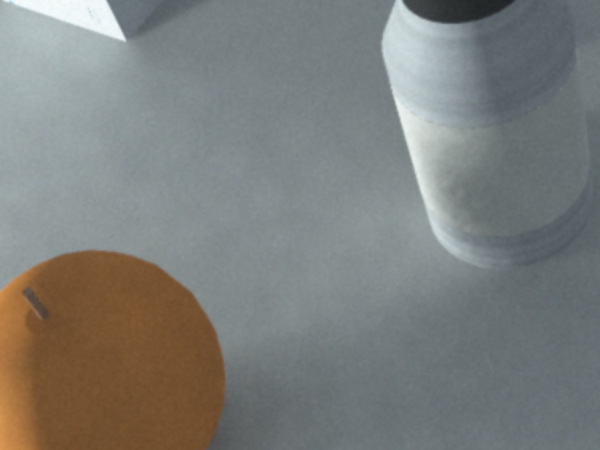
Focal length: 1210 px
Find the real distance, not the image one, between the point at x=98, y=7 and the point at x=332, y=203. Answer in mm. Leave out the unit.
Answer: 123
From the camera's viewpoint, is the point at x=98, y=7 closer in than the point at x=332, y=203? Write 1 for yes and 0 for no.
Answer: 0
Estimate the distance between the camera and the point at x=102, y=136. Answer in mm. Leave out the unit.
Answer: 403
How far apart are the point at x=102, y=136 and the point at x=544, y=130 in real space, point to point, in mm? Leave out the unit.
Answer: 166
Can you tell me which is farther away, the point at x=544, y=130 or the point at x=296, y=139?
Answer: point at x=296, y=139
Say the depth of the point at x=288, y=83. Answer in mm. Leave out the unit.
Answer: 395
